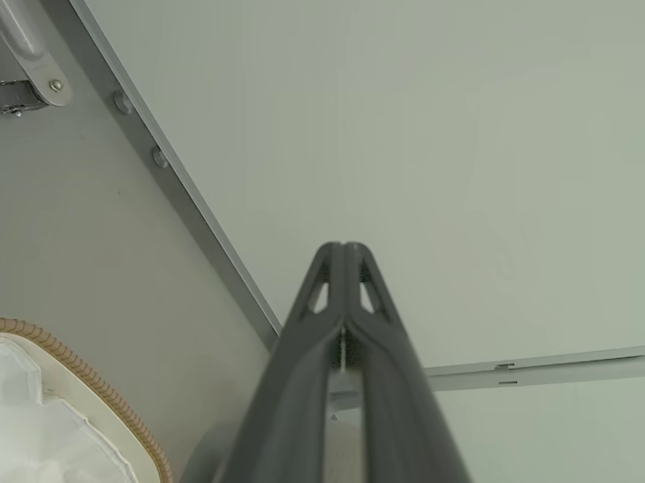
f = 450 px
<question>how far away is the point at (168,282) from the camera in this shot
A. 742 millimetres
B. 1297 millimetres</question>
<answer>A</answer>
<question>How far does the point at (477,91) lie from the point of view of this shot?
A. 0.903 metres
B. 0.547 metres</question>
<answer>B</answer>
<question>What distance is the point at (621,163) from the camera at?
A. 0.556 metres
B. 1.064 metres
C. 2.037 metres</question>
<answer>A</answer>
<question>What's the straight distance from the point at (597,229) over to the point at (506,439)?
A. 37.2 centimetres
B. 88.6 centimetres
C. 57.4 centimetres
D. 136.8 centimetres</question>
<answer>C</answer>
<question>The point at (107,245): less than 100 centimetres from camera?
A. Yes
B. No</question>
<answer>A</answer>
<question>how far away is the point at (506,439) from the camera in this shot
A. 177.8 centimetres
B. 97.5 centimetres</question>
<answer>B</answer>
